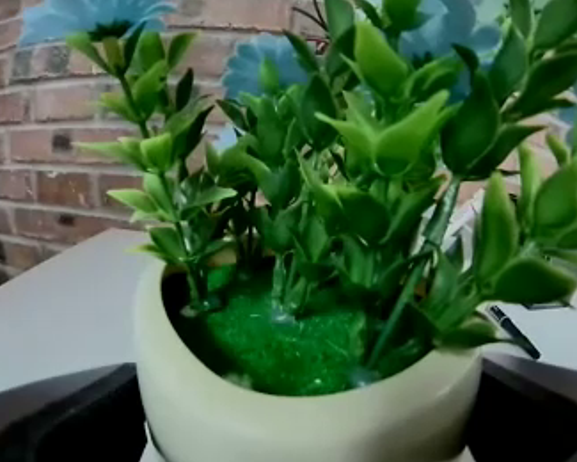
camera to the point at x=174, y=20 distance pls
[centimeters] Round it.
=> The camera is separated from the point at x=174, y=20 by 26 centimeters.
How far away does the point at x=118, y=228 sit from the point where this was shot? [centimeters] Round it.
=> Measured from the camera, the point at x=118, y=228 is 33 centimeters away.
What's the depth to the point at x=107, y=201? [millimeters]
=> From where the picture was taken, the point at x=107, y=201 is about 321 millimeters away.
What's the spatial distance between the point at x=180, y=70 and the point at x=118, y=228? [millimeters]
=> The vector from the point at x=180, y=70 to the point at x=118, y=228 has a length of 220 millimeters.
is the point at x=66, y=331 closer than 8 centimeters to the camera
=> no
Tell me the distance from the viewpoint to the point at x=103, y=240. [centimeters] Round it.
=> The point at x=103, y=240 is at a depth of 29 centimeters.
